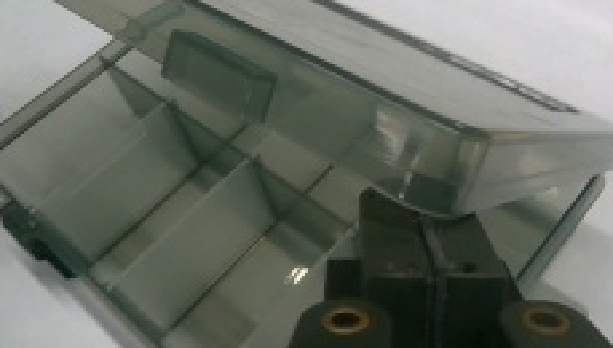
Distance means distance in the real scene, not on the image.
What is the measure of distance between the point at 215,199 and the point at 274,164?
0.023m

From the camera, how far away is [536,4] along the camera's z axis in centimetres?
27.8

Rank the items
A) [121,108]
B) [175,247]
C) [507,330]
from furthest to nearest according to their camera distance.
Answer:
[121,108], [175,247], [507,330]

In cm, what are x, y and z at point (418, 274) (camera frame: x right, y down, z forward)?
(1.5, 1.4, 7.7)

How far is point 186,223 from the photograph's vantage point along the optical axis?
0.637 ft

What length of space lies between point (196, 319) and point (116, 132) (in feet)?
0.335

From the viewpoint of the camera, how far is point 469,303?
2.97 inches

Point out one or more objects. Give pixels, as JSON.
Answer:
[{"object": "hinged lid", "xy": [325, 54]}]

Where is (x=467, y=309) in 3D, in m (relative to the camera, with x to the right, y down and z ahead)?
(0.022, 0.018, 0.076)

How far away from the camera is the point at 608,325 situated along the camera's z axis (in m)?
0.184

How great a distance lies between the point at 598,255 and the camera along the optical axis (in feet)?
0.653

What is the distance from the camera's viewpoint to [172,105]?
0.743 feet

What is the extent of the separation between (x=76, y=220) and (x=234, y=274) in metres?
0.061

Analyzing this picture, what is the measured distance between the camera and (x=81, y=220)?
22.2cm

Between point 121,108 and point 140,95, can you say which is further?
point 121,108

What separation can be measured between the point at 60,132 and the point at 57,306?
0.071m

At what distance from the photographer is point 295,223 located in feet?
0.739

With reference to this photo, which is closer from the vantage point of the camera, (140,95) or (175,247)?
(175,247)
